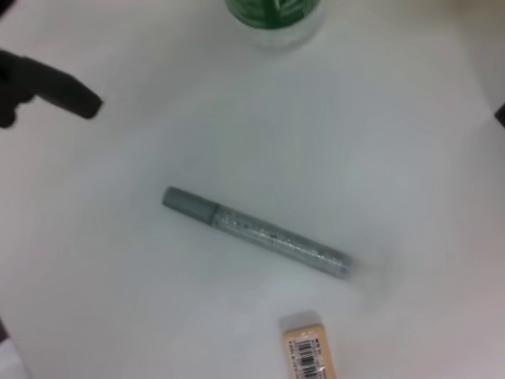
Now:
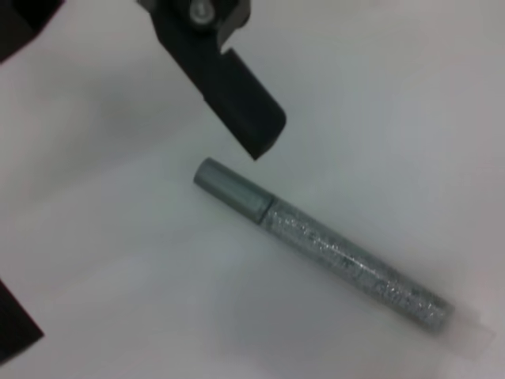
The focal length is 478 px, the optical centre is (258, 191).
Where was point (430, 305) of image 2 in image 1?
[334, 258]
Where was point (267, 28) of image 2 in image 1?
[200, 91]
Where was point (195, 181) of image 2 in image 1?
[162, 204]
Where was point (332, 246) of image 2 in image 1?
[260, 230]
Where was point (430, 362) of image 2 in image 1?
[345, 300]
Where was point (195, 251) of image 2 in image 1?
[173, 252]
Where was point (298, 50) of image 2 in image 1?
[222, 101]
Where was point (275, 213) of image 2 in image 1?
[219, 215]
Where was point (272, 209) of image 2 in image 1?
[217, 213]
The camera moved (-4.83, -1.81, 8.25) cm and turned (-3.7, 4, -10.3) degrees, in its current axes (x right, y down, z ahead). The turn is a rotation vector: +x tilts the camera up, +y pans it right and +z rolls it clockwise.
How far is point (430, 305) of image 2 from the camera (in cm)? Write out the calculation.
In image 1: (334, 258)
Lens distortion: small
Corrected for the turn = (334, 258) rotated by (3.7, -4, 10.3) degrees = (290, 236)
Parallax in x = 290 − 430 = -140 px
Pixels from centre = 290 − 258 = 32 px
Depth = (focal length × move right − pixels from centre × move ahead) ÷ parallax = (478 × (-4.83) − 32 × 8.25) ÷ (-140) = (-2308.74 − 264) ÷ (-140) = -2572.74 ÷ (-140) = 18.4 cm
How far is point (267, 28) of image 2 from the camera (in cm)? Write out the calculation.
In image 1: (200, 91)
Lens distortion: small
Corrected for the turn = (200, 91) rotated by (3.7, -4, 10.3) degrees = (187, 45)
Parallax in x = 187 − 267 = -80 px
Pixels from centre = 187 − 258 = -71 px
Depth = (focal length × move right − pixels from centre × move ahead) ÷ parallax = (478 × (-4.83) − (-71) × 8.25) ÷ (-80) = (-2308.74 − (-585.75)) ÷ (-80) = -1722.99 ÷ (-80) = 21.5 cm
